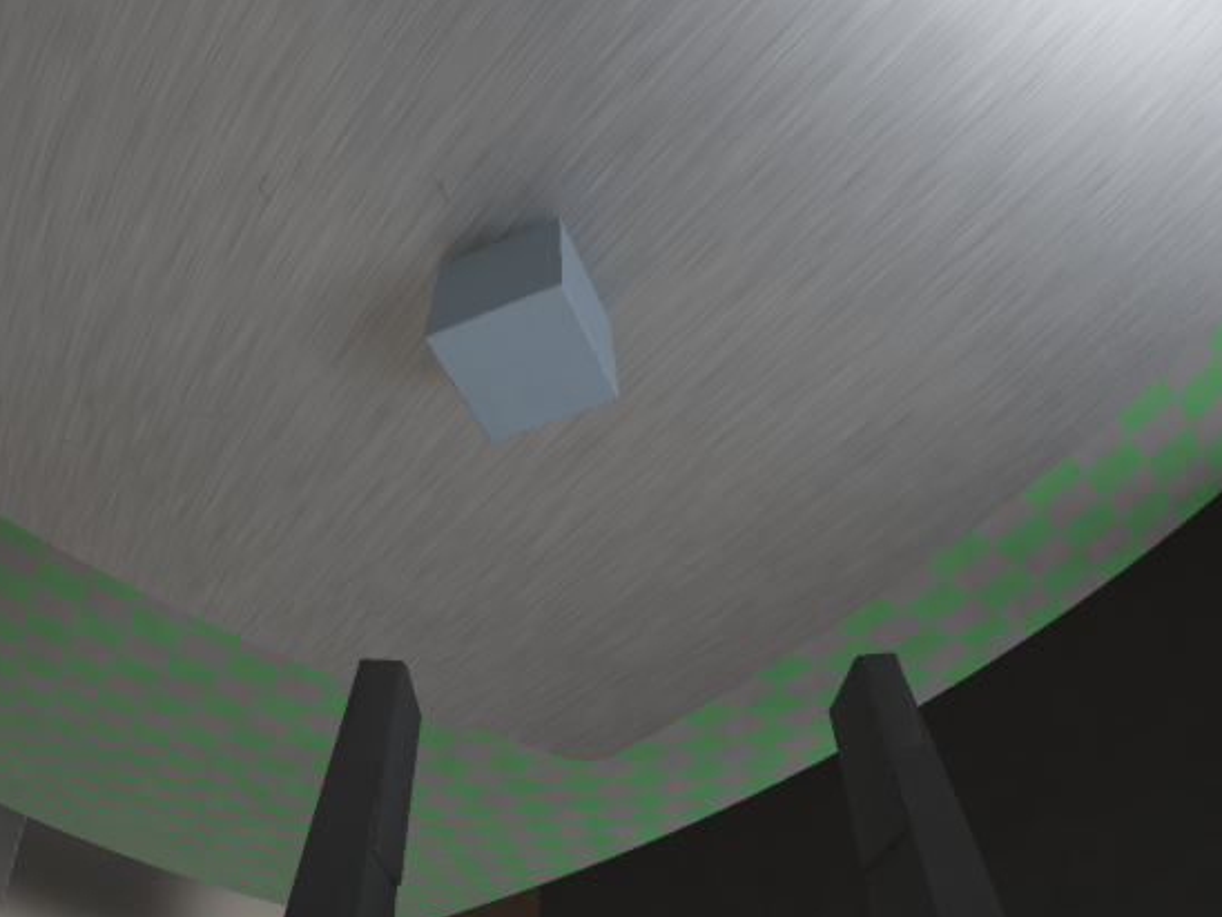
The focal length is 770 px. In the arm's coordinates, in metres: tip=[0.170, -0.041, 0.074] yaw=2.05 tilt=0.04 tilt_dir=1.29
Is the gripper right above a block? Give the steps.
Block: at (522, 331)
Going straight down, the gripper lands at: (591, 278)
Gap right in the picture ≈ -0.017 m
Gap up in the picture ≈ 0.006 m (as if seen from straight overhead; perspective puts the point's pixel below the landing spot)
Picture right, in the arm's axes = (cos(yaw), sin(yaw)) = (cos(2.05), sin(2.05)) = (-0.461, 0.887)
Picture up, in the arm's axes = (-sin(yaw), cos(yaw)) = (-0.887, -0.461)
Move = gap right × picture right + gap up × picture up = -0.017 × (-0.461, 0.887) + 0.006 × (-0.887, -0.461) = (0.003, -0.018) m
Goal = tip + move = (0.170, -0.041) + (0.003, -0.018) = (0.173, -0.059) m
Distance to move = √(0.003² + (-0.018)²) = 0.018 m
Lined up (within 0.02 m)? 0.018 < 0.02, so yes
